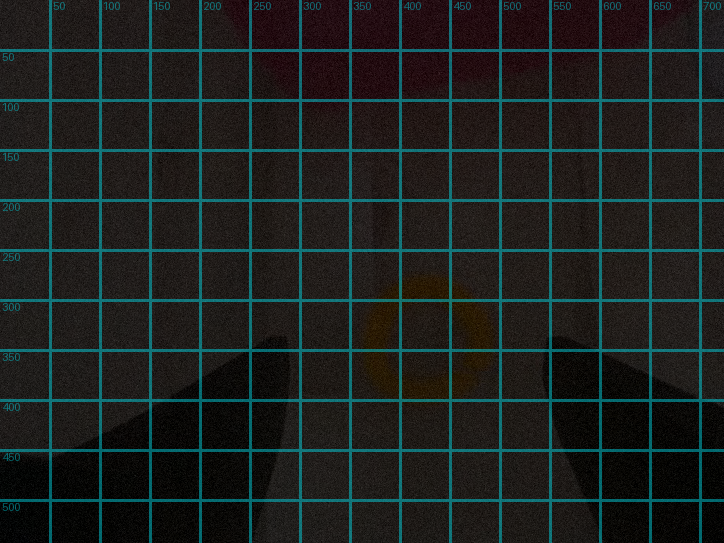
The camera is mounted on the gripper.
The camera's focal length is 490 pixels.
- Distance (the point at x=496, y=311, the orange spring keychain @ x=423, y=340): 3 cm
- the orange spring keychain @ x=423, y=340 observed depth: 20 cm
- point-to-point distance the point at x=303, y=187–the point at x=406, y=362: 9 cm
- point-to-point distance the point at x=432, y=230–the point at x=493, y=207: 3 cm
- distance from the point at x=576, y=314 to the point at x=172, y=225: 18 cm
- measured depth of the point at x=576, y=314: 21 cm
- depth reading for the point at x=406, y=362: 20 cm
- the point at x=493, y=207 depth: 21 cm
